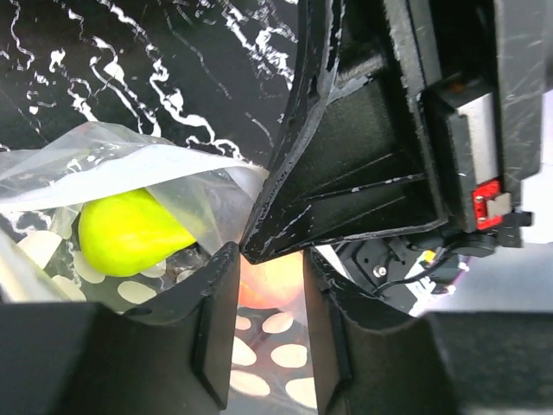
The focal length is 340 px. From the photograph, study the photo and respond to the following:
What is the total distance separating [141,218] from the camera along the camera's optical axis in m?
0.241

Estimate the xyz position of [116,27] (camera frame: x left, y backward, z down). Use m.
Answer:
(0.160, -0.330, -0.182)

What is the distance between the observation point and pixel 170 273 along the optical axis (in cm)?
31.4

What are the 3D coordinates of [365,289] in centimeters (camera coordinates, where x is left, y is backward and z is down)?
(-10.3, -39.3, 9.2)

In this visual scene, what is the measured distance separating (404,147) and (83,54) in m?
0.329

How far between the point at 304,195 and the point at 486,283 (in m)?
0.474

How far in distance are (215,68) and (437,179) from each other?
321 mm

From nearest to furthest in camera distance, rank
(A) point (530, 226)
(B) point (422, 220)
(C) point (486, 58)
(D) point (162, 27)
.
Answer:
(C) point (486, 58)
(B) point (422, 220)
(A) point (530, 226)
(D) point (162, 27)

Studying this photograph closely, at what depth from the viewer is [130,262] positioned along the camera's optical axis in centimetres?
23.9

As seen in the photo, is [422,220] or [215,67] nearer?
[422,220]

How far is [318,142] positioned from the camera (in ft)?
0.362

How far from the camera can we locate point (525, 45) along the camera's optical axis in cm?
7.0

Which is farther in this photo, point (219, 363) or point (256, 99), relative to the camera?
point (256, 99)

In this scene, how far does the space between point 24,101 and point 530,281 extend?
69.0 cm

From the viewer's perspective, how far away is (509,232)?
0.967ft

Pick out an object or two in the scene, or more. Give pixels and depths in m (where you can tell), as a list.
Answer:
- peach (270, 284)
- clear polka-dotted zip-top bag (130, 164)
- yellow-green apple (130, 233): 0.236 m

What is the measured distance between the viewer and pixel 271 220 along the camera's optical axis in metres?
0.131

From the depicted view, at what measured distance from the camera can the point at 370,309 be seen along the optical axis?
80 mm
